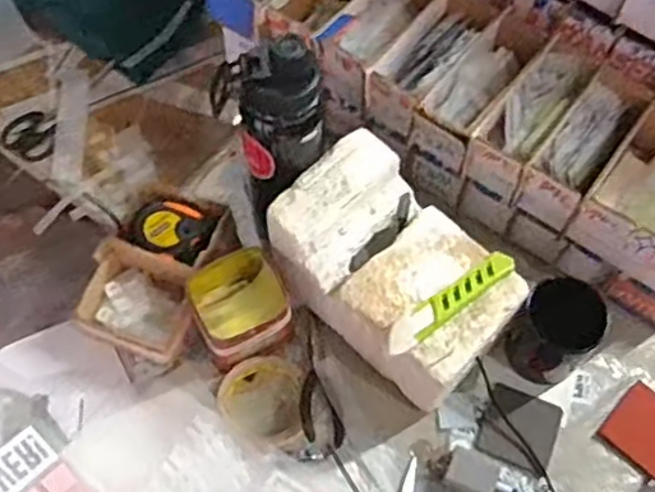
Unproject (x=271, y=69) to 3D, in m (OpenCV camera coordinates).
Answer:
(-0.046, -0.147, 0.614)

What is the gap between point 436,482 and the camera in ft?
2.314

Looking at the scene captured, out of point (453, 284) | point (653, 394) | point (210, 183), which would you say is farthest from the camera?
point (210, 183)

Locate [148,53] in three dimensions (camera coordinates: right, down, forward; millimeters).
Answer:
(-237, -256, 984)

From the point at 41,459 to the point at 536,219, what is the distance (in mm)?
554

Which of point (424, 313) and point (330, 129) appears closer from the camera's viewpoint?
point (424, 313)

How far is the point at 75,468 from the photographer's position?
0.693 meters

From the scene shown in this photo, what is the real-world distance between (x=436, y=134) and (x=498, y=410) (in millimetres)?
295

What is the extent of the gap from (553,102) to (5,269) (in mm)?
735

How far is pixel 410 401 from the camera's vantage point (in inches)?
29.05

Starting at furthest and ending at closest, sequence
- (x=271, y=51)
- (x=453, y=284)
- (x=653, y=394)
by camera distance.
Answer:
(x=653, y=394) → (x=453, y=284) → (x=271, y=51)

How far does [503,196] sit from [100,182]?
1.609 feet

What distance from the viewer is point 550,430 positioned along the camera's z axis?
72.5 centimetres

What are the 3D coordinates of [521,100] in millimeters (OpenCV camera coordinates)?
(204, -151, 753)

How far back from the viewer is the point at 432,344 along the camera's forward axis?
2.150 ft

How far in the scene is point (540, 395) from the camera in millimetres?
740

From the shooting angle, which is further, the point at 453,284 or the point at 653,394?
the point at 653,394

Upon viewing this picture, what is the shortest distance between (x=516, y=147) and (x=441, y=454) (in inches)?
12.83

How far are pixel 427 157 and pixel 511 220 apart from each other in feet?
0.387

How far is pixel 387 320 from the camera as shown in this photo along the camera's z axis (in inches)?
26.45

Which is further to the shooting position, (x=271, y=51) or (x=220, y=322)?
(x=220, y=322)

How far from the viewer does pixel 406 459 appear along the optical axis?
0.715 m

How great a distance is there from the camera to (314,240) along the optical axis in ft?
2.257
